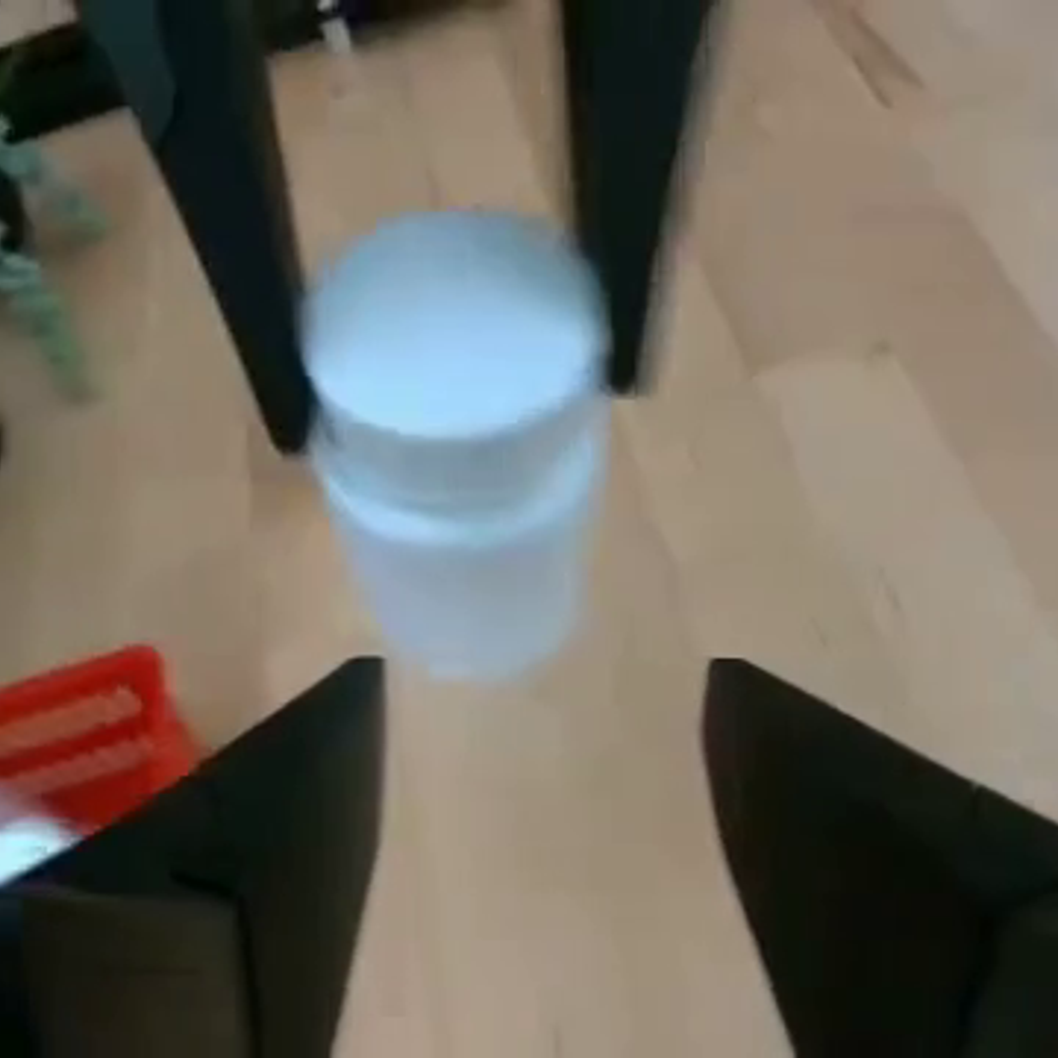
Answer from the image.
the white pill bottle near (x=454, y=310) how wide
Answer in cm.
3.8

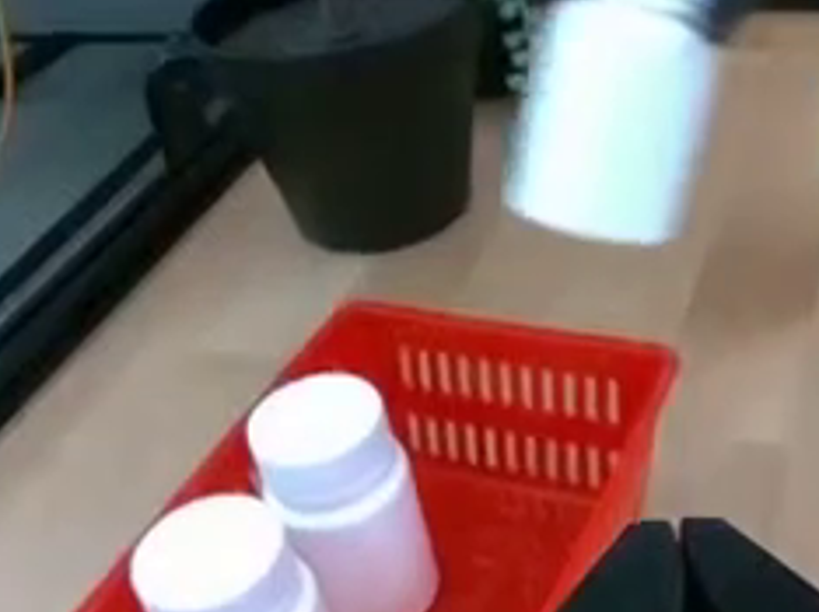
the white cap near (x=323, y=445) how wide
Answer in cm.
3.4

